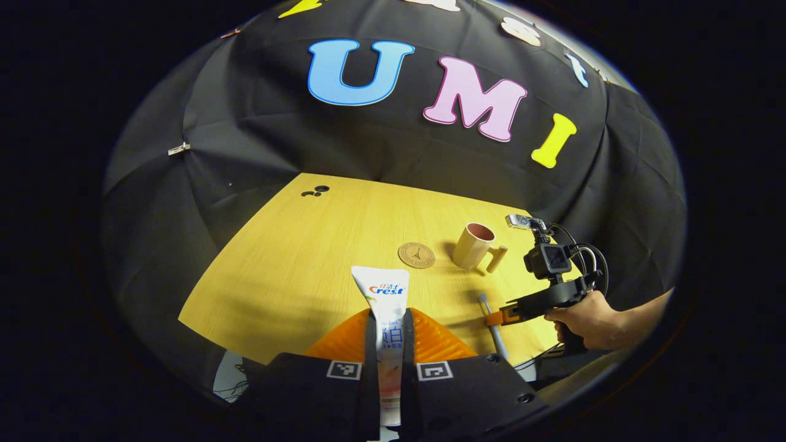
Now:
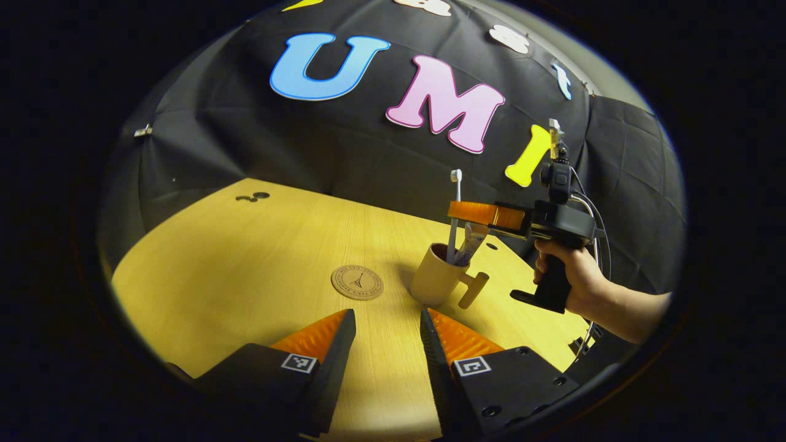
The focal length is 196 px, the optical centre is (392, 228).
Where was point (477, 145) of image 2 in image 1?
[505, 135]
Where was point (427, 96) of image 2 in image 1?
[457, 95]
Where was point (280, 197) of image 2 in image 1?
[339, 189]
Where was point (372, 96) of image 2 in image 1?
[407, 97]
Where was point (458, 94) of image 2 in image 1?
[484, 91]
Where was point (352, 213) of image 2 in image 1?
[402, 198]
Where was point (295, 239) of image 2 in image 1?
[364, 225]
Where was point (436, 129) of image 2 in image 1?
[467, 123]
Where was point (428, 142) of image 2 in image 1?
[462, 135]
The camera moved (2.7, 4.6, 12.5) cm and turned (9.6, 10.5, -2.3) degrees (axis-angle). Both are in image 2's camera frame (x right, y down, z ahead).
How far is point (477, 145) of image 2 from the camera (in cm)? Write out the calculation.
In image 1: (505, 135)
Lens distortion: too large to triangulate
Depth by eye: about 57.4 cm
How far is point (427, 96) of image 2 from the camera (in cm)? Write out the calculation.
In image 1: (457, 95)
Lens distortion: too large to triangulate
Depth by eye: about 45.8 cm
